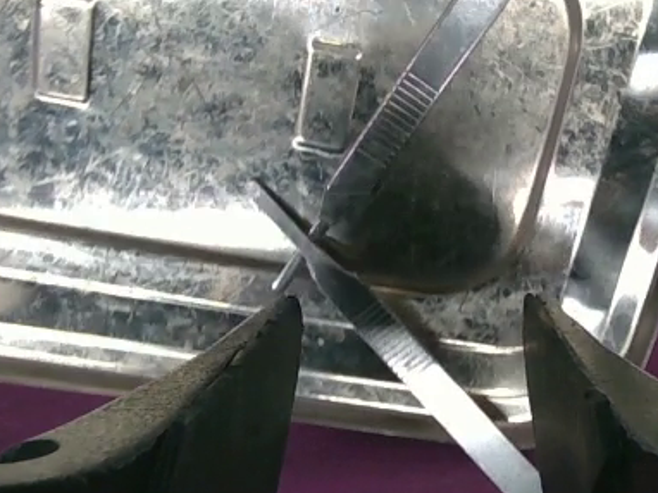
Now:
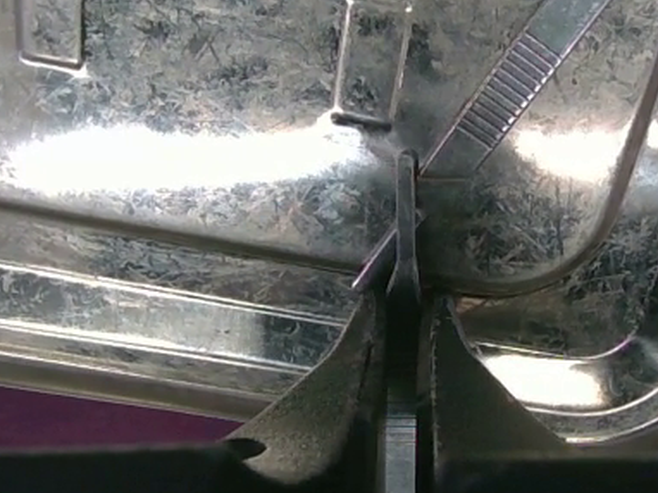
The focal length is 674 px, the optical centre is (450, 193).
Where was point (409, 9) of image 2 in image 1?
[359, 56]
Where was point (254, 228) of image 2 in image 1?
[227, 238]
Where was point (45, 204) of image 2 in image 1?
[48, 219]
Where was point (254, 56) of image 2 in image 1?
[231, 93]
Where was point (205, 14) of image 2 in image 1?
[192, 60]
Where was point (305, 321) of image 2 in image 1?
hidden
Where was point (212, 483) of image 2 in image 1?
on the gripper
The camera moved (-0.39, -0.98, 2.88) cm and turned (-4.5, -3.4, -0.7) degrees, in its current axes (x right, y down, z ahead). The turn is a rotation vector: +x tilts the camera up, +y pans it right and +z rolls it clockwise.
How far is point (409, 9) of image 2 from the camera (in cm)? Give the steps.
Same point in image 1: (359, 56)
Lens distortion: small
With the camera's turn undone = (359, 56) rotated by (4.5, 3.4, 0.7) degrees = (400, 0)
Disparity in x = 400 - 409 = -9 px, too small to triangulate
Estimated depth ≈ 12.5 cm
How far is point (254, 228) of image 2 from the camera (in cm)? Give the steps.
Same point in image 1: (227, 238)
Lens distortion: small
With the camera's turn undone = (227, 238) rotated by (4.5, 3.4, 0.7) degrees = (271, 182)
Disparity in y = 182 - 228 = -46 px
Pixels from centre = 182 - 193 = -11 px
Depth = (focal length * move down - pixels from centre * move ahead) / disparity = (674 * (-0.98) - (-11) * 2.88) / (-46) = (-660.52 - (-31.68)) / (-46) = -628.84 / (-46) = 13.7 cm
